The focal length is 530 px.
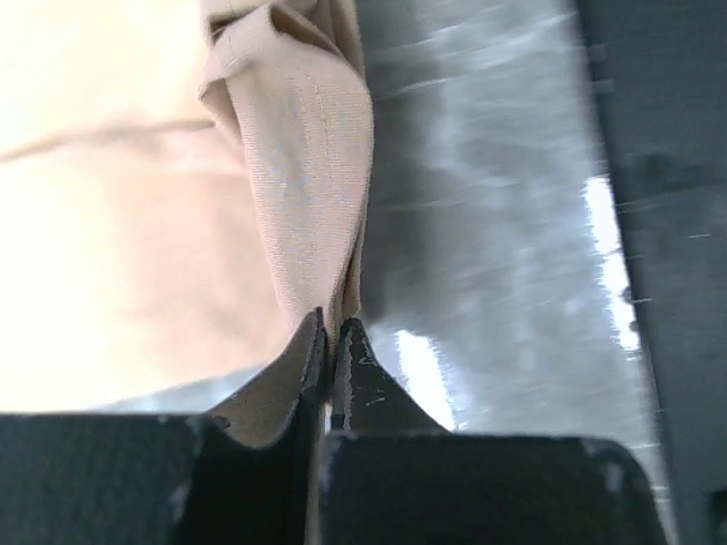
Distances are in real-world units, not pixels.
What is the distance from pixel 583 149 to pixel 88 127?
195 millimetres

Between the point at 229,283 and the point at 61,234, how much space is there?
0.083 m

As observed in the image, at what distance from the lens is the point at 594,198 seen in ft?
0.590

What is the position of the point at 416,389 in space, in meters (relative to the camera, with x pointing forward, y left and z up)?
(0.208, -0.021, -0.046)

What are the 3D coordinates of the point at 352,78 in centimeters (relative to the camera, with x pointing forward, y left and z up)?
(15.0, 0.3, 5.5)

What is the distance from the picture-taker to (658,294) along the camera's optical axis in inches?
7.11

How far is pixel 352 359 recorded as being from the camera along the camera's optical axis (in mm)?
108

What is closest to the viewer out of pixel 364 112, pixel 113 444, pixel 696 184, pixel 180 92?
pixel 113 444

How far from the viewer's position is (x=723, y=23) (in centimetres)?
15.9

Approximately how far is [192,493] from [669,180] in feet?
0.599

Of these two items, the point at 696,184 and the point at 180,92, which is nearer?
the point at 696,184

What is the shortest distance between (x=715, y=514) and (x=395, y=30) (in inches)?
8.18

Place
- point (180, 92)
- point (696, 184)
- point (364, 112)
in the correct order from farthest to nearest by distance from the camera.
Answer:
1. point (180, 92)
2. point (696, 184)
3. point (364, 112)

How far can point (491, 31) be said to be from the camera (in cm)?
17.7

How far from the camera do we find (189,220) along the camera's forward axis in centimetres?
21.6

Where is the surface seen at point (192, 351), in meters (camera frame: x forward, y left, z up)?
(0.228, 0.074, -0.034)

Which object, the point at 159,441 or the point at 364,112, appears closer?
the point at 159,441

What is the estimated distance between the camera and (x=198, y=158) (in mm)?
208

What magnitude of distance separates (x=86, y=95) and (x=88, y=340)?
4.27 inches

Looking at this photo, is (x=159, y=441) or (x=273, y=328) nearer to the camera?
(x=159, y=441)

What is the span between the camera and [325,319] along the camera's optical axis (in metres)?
0.141

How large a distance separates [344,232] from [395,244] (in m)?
0.050

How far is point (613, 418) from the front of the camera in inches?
7.59
